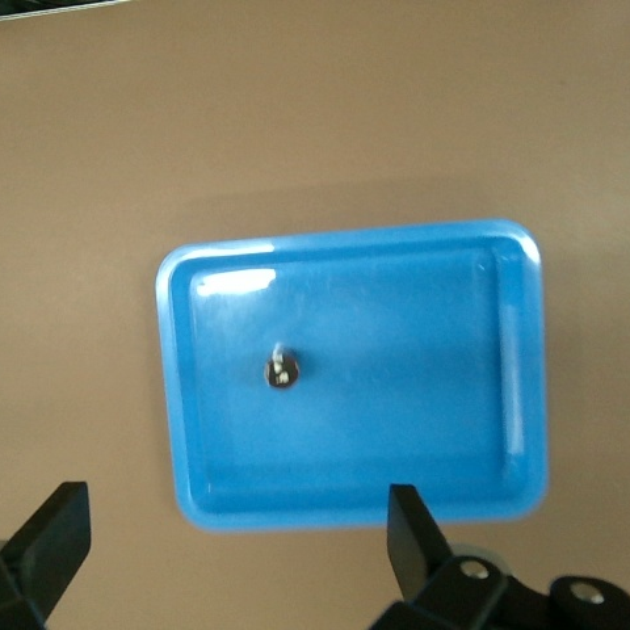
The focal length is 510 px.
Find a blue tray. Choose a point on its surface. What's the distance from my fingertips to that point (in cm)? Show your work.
Where the fingertips would meet: pixel (238, 513), depth ≈ 16.4 cm
Blue tray: pixel (411, 327), depth ≈ 46.7 cm
Forward = object depth - fingertip depth = 46.7 - 16.4 = 30.3 cm
Right of the fingertips ≈ 14.0 cm
Down from the fingertips ≈ -5.6 cm
Distance = sqrt(forward^2 + right^2 + down^2) = sqrt(30.3^2 + 14.0^2 + (-5.6)^2) = 33.8 cm
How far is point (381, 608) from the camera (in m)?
0.490
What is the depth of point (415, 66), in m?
0.449
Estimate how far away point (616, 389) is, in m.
0.459
